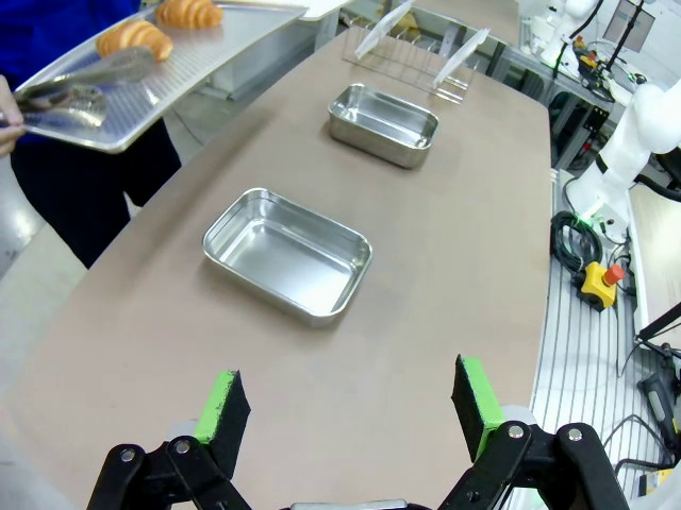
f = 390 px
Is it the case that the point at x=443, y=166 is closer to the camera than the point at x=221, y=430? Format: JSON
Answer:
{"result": false}
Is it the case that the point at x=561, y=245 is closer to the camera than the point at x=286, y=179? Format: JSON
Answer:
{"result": false}
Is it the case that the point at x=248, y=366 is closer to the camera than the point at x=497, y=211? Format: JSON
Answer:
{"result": true}
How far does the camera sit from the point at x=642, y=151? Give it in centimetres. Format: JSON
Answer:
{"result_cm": 65.0}
